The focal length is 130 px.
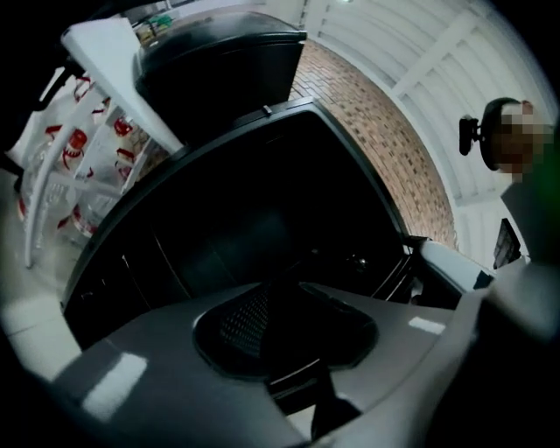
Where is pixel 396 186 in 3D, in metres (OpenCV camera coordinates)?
(0.683, -0.202, 0.623)

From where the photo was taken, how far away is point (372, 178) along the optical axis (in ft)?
0.606

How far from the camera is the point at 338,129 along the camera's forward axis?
185 mm

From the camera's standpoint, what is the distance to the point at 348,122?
2.031 ft

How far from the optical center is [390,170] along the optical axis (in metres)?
0.627

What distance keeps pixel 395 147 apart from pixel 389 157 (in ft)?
0.506

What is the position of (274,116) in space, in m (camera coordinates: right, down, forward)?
(-0.011, -0.159, 0.171)

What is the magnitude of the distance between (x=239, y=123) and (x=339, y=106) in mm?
845

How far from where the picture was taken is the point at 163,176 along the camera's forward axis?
13.7 centimetres

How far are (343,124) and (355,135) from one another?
0.092 m

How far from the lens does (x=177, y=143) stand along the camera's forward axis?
31.7 centimetres

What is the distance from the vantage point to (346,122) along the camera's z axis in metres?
0.617

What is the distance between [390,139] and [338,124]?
0.891m

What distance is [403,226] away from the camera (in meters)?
0.182

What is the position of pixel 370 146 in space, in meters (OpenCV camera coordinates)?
(0.517, -0.433, 0.622)

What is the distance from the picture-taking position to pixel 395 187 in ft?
2.038
